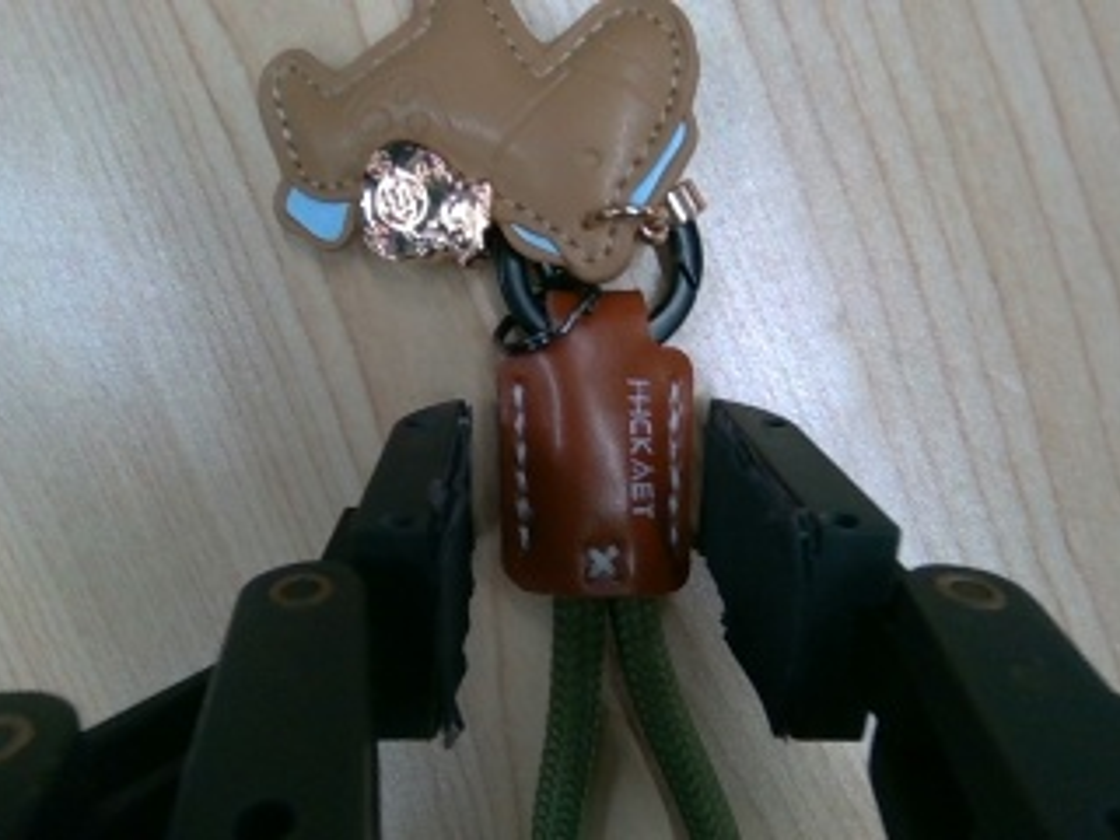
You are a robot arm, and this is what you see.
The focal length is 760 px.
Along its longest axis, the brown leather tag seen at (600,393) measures 3.6cm.
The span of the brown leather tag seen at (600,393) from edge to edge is 2.3cm.
